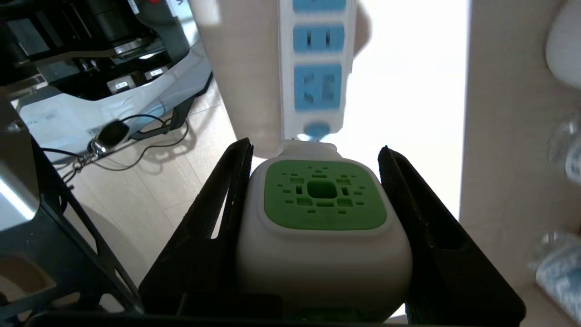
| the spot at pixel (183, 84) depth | 0.752 m |
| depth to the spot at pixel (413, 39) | 0.235 m |
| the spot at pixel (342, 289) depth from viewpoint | 0.068 m |
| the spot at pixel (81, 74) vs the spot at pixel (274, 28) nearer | The spot at pixel (274, 28) |
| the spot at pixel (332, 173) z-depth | 0.093 m |
